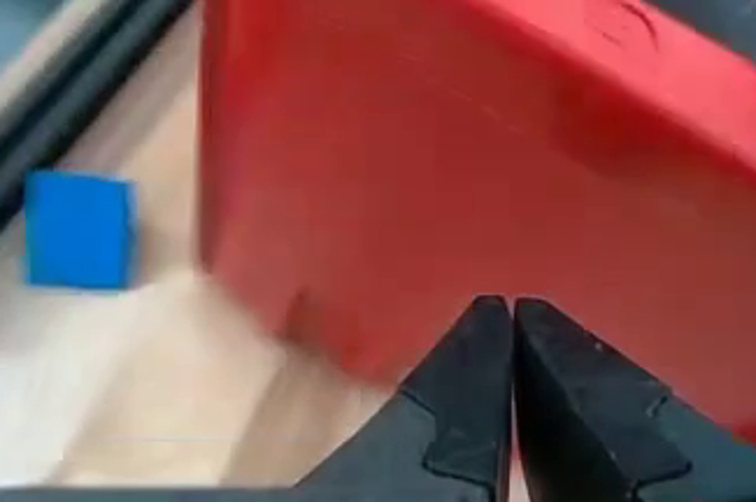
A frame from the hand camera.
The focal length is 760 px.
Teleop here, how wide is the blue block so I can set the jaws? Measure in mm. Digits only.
34

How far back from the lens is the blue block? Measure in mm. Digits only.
251

